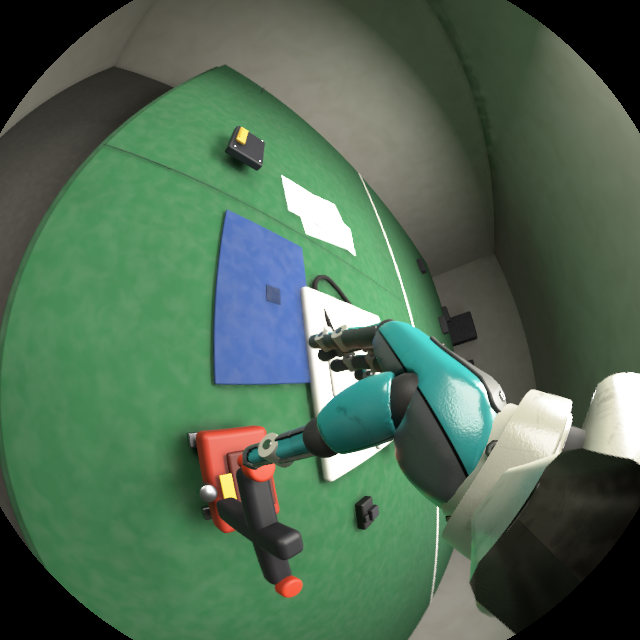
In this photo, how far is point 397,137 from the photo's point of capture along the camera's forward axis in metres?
2.46

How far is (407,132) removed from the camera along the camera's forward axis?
7.736 ft

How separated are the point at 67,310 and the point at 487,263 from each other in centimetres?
856.9

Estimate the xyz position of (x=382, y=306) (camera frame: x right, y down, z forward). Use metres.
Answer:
(0.367, -0.079, 1.275)

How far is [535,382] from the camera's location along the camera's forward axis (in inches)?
169.91

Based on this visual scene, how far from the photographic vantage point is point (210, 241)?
1.632 feet

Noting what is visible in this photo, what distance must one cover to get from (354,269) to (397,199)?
3653 millimetres

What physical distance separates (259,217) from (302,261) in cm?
21.6

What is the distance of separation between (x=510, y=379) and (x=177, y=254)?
7877 mm

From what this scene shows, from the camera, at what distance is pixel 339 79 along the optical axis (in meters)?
1.59

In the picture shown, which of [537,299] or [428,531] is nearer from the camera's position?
[428,531]

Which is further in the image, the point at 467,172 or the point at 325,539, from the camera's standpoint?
the point at 467,172

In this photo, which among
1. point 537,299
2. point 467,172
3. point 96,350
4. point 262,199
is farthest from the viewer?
point 537,299

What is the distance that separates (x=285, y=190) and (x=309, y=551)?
4.242 ft

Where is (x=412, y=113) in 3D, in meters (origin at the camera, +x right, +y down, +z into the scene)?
(1.326, -2.959, 2.023)

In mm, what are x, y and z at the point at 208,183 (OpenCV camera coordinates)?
(-339, -415, 533)

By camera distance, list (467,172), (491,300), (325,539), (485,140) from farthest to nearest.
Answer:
1. (491,300)
2. (467,172)
3. (485,140)
4. (325,539)

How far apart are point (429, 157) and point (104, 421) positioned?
4.49 meters

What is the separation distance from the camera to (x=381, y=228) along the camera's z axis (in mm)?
2028

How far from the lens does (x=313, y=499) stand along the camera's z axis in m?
0.47

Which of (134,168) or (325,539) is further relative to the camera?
(325,539)

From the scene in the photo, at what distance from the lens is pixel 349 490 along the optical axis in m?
0.58

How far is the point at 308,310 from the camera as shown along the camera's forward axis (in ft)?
2.19
